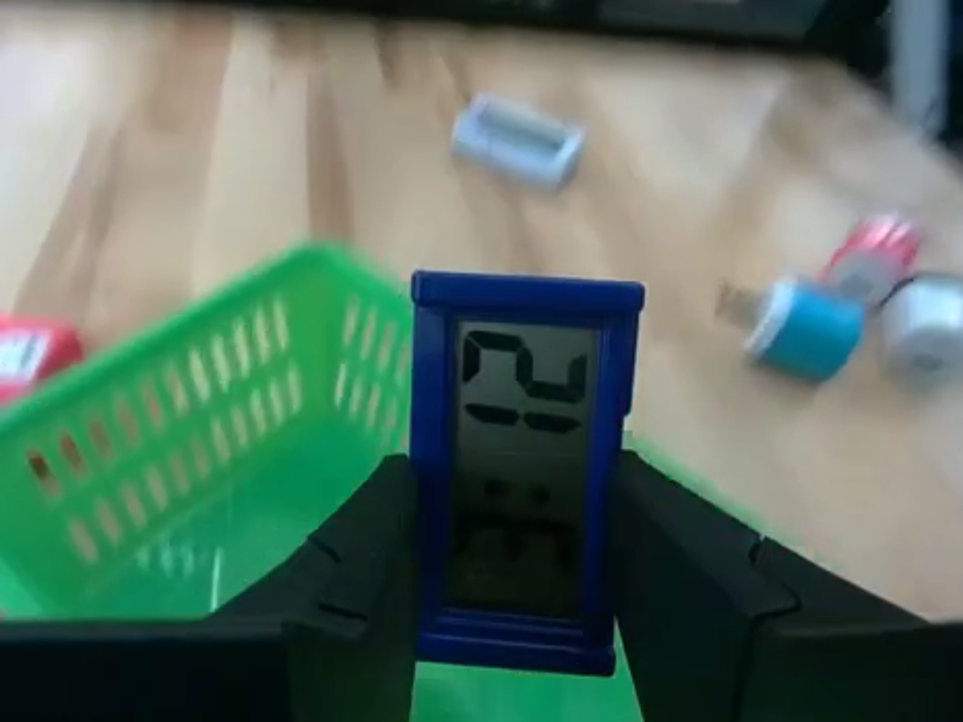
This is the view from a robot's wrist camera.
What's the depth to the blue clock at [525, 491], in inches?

3.7 in.

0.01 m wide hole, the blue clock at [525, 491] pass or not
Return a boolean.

False

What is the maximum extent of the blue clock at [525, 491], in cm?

5.4 cm.

